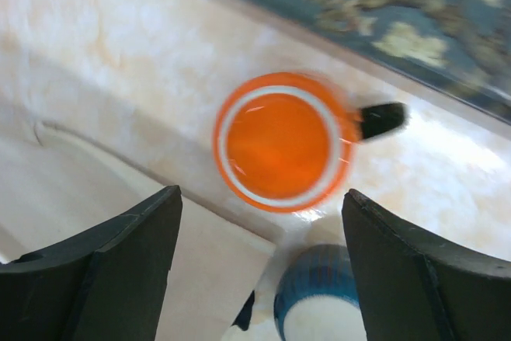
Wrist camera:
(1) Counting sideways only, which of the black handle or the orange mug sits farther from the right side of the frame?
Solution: the orange mug
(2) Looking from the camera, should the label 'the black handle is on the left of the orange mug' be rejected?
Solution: yes
